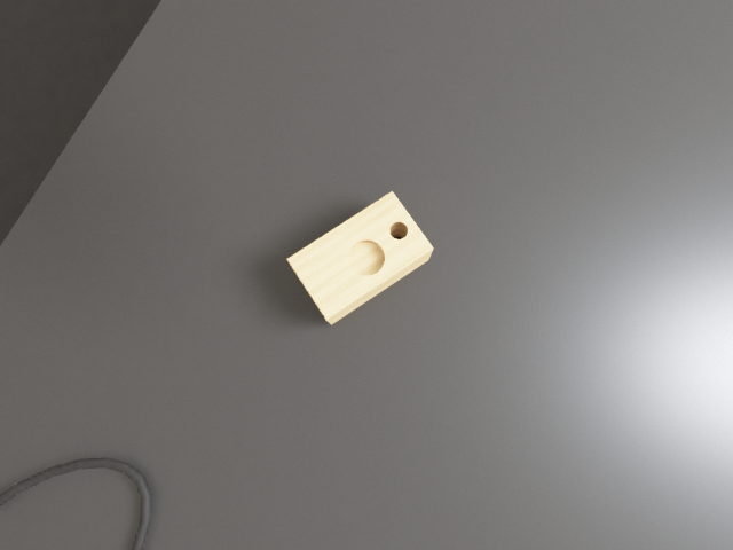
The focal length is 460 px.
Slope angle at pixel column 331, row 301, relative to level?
0°
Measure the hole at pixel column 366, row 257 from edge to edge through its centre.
2.0 cm
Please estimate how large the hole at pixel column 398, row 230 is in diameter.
1.0 cm
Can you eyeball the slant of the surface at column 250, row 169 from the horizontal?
0°
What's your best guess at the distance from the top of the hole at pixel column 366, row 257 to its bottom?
0.5 cm
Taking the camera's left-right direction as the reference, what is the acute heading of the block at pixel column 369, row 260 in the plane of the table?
34°
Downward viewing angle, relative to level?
79°
